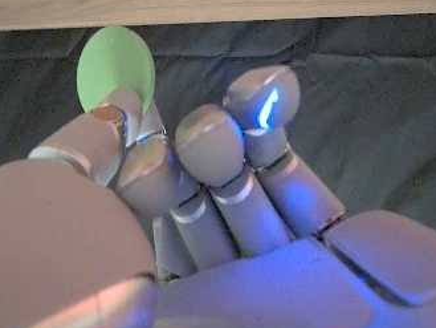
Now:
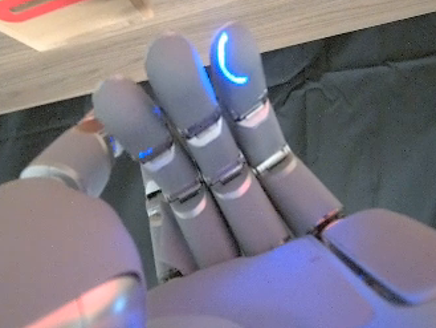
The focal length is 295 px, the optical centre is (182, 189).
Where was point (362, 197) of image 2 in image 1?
[325, 180]
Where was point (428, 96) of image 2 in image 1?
[400, 95]
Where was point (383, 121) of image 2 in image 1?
[356, 111]
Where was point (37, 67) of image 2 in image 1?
out of view
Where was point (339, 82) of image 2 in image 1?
[324, 66]
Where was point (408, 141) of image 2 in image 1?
[375, 134]
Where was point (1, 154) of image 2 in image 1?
out of view
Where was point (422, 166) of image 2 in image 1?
[382, 160]
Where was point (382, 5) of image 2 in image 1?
out of view
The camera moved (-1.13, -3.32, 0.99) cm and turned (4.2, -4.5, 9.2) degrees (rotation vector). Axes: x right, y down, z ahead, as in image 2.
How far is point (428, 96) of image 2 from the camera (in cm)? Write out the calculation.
Same point in image 1: (400, 95)
Lens distortion: small, but non-square pixels can throw off triangulation
Depth by eye: about 46.5 cm
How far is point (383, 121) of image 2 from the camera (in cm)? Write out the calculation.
Same point in image 1: (356, 111)
Lens distortion: small, but non-square pixels can throw off triangulation
Depth by eye: about 48.2 cm
